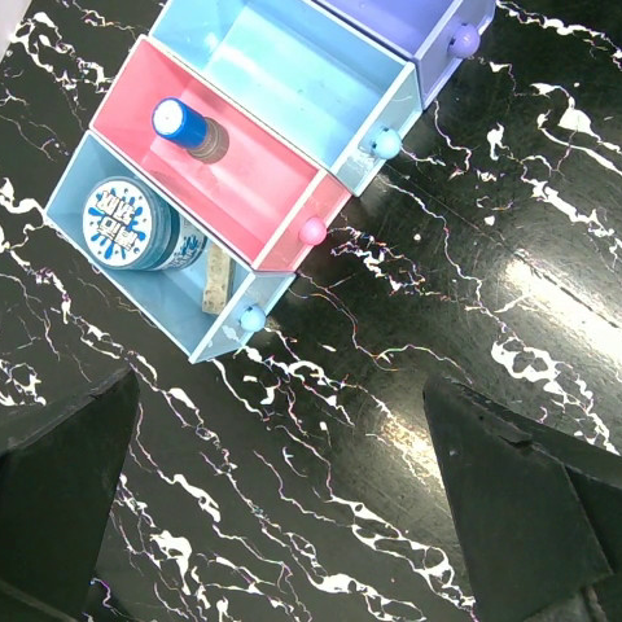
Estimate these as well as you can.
the blue cylinder near (176, 122) grip opening - 0.025 m
max dimension of the blue cylinder near (176, 122) - 0.039 m
real distance the light blue bin near (327, 87) to the blue cylinder near (176, 122) - 0.114 m
more distant of the pink bin near (263, 197) / the blue cylinder near (176, 122) - The pink bin
